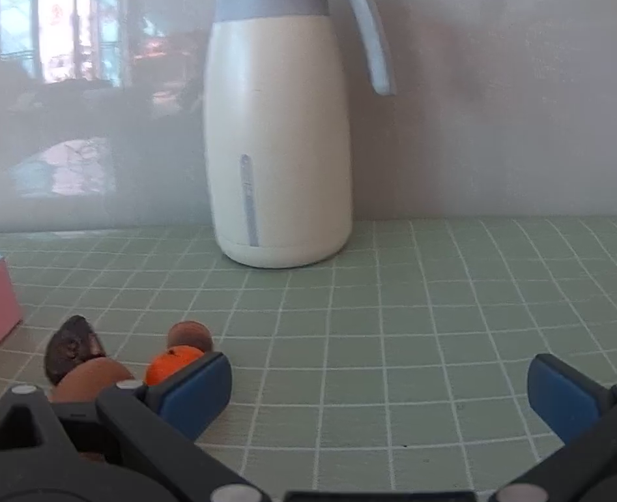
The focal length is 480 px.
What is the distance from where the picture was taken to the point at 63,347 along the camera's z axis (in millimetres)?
282

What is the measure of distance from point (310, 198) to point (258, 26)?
0.145 m

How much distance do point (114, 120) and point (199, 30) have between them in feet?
0.472

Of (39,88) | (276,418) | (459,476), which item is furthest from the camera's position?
(39,88)

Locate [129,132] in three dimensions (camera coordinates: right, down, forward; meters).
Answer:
(-0.209, -0.133, 0.521)

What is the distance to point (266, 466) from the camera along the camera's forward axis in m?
0.224

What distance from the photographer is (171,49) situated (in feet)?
1.572

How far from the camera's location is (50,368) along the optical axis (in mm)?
274

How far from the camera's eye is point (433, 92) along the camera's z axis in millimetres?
464

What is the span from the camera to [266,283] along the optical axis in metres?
0.397

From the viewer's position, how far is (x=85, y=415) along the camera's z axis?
0.084 metres

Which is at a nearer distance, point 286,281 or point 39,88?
point 286,281

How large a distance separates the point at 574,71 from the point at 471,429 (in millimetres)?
398

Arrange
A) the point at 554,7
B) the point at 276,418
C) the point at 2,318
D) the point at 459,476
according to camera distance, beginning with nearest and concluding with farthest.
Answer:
the point at 459,476 → the point at 276,418 → the point at 2,318 → the point at 554,7

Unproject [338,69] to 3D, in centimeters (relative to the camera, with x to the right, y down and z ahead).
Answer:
(2.2, -14.8, 37.8)

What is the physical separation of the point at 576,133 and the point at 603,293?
0.213m

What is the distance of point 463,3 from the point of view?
0.423 m

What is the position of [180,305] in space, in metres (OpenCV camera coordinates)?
(-0.102, 0.043, 0.374)

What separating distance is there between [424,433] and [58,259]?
1.351 ft

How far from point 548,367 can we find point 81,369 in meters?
0.211

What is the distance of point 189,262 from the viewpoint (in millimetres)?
442

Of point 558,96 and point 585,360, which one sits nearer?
point 585,360

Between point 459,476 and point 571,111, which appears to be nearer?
point 459,476
